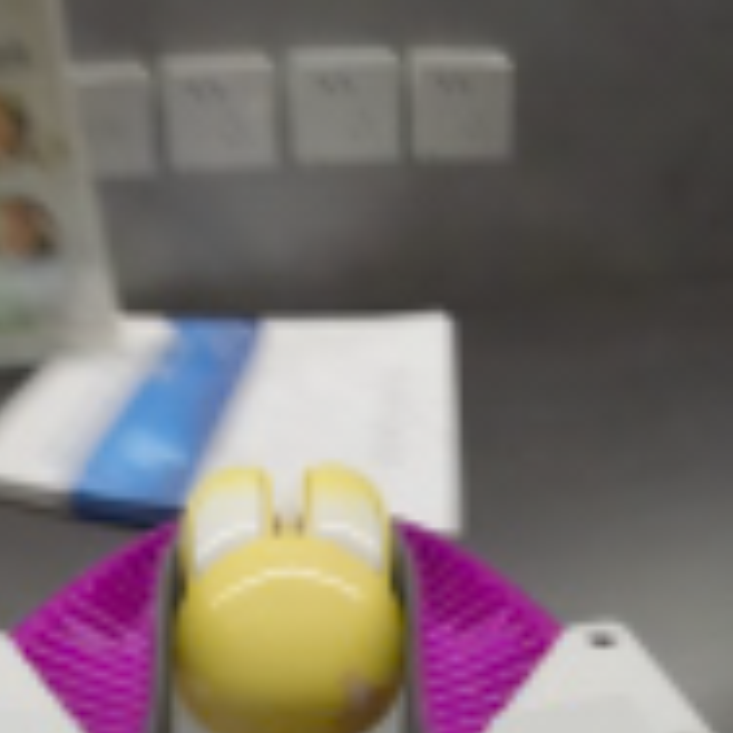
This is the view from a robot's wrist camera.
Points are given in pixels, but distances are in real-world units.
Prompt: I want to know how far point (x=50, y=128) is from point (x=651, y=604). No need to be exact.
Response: About 0.49 metres

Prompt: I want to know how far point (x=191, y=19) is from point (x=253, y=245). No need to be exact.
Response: About 0.20 metres

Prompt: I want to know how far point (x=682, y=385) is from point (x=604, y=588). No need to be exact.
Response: About 0.24 metres

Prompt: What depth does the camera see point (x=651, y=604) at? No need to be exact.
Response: About 0.33 metres

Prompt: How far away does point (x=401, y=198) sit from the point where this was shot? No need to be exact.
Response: About 0.58 metres

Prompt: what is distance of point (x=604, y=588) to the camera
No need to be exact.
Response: About 0.34 metres

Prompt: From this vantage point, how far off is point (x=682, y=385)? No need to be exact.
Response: About 0.52 metres

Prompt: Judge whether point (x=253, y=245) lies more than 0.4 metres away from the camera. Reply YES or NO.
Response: YES

